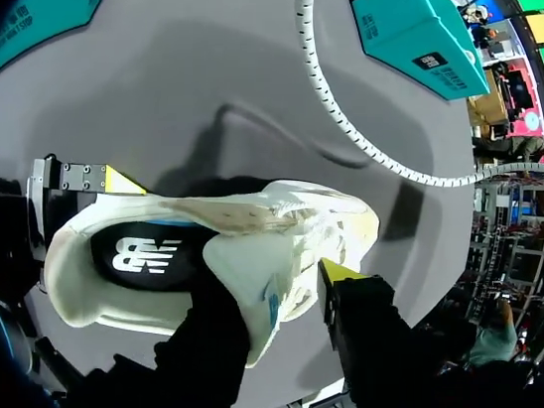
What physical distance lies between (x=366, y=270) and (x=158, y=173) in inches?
11.66

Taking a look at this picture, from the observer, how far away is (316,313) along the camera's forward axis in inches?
9.99

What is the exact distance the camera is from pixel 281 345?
0.786 ft

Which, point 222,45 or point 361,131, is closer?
point 222,45

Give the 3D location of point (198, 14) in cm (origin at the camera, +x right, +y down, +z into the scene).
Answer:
(-9.2, -20.9, 15.4)

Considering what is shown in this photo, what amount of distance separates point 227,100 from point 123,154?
0.11m

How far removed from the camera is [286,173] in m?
0.22

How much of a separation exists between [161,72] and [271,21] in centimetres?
14.8

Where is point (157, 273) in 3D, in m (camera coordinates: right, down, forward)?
(-0.091, 0.056, 0.142)

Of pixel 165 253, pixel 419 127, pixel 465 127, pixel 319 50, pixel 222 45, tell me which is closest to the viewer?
pixel 165 253

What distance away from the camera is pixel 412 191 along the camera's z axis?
31.0 cm

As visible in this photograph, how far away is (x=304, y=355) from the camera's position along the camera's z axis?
0.841 ft

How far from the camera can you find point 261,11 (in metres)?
0.18

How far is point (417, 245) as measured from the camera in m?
0.34

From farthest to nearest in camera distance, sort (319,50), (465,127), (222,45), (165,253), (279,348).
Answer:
1. (465,127)
2. (279,348)
3. (319,50)
4. (222,45)
5. (165,253)

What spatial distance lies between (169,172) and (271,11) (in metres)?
0.23

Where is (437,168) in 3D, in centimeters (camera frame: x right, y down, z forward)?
(35.5, -6.9, 34.7)

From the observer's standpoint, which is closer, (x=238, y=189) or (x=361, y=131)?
(x=238, y=189)

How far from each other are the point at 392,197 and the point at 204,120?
0.921 feet

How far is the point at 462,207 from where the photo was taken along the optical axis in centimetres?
44.3

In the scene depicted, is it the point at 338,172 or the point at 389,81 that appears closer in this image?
the point at 338,172

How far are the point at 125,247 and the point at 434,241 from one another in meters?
0.54

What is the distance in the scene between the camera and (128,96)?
0.485ft
